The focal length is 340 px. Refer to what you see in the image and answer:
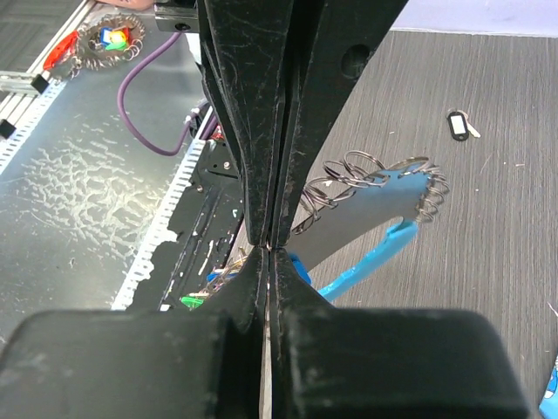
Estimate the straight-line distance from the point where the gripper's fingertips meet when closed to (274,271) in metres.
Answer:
0.037

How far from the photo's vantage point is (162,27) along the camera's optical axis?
13.1 cm

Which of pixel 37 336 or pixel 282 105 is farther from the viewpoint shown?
pixel 282 105

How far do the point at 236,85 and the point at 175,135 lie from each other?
50.9 cm

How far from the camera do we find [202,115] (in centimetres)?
57.6

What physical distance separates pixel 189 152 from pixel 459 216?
0.399 metres

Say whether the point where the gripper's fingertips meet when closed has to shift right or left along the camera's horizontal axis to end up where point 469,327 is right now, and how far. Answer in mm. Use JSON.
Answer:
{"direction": "right", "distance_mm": 21}

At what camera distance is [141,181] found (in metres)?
0.537

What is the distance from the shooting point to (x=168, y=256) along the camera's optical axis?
47.0cm

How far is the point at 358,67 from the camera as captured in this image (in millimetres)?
94

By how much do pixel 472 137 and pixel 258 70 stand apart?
47.5 centimetres

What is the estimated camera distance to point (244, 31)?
8.2cm

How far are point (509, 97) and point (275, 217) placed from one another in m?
0.519

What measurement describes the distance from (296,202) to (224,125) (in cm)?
4.6

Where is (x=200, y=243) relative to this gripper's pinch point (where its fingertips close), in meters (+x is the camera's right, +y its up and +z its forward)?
(-0.100, -0.024, 0.321)

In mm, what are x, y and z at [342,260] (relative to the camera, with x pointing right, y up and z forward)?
(84, -59, 426)

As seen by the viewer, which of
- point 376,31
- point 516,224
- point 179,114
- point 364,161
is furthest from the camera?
point 179,114

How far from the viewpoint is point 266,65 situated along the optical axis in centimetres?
9.0

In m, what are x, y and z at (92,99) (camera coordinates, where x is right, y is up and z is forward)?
(-0.346, 0.218, 0.648)

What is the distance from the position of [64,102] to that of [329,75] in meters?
0.729

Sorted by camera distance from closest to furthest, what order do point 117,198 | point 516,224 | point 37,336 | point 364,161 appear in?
point 37,336
point 516,224
point 364,161
point 117,198

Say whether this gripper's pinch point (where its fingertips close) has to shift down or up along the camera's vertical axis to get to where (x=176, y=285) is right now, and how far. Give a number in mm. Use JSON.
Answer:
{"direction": "down", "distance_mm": 77}

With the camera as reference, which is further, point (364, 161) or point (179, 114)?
point (179, 114)

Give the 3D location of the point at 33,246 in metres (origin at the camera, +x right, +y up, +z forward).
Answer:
(-0.368, -0.051, 0.518)

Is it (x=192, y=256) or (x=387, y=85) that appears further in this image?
(x=387, y=85)

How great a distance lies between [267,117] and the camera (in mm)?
102

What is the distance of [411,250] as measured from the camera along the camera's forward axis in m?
0.417
